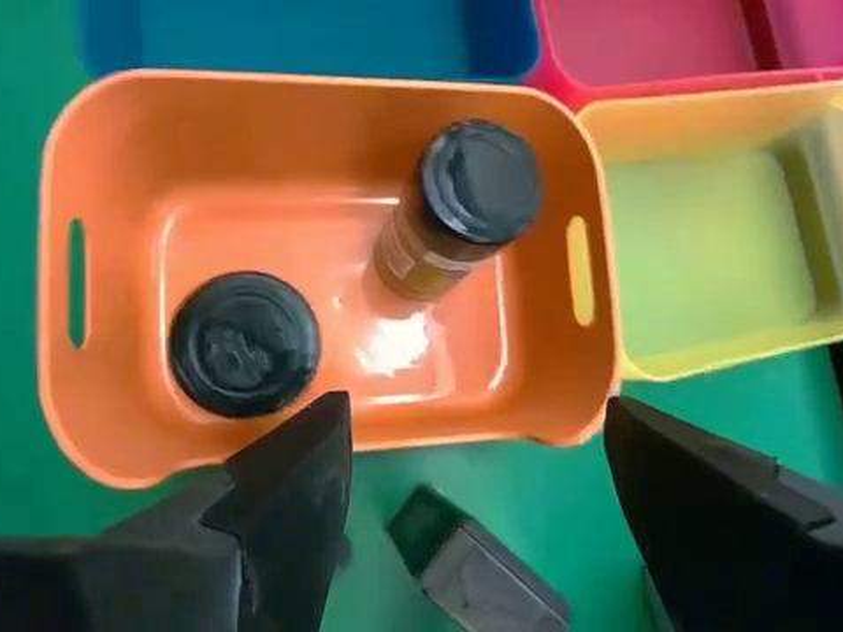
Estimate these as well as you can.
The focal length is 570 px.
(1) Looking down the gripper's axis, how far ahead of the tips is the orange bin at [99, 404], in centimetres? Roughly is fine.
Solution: ~9 cm
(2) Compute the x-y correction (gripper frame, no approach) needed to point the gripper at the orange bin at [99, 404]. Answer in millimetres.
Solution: Left by 131 mm, down by 46 mm
